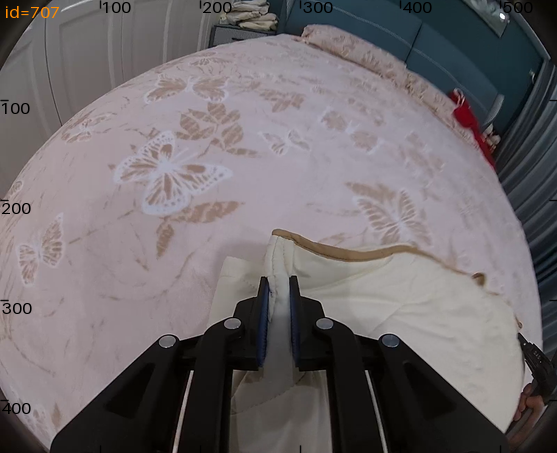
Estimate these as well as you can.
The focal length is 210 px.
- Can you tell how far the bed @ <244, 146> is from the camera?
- 22.1 cm
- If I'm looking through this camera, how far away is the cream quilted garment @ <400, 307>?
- 15.1 cm
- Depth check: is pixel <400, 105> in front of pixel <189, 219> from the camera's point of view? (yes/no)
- no
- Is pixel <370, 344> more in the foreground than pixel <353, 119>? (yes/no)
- yes
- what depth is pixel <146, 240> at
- 13.7 cm
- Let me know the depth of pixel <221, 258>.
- 15.0 cm
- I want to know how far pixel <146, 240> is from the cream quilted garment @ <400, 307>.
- 21.0 cm
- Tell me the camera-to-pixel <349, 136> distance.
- 30.7 cm
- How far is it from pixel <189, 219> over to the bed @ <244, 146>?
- 10.9 cm
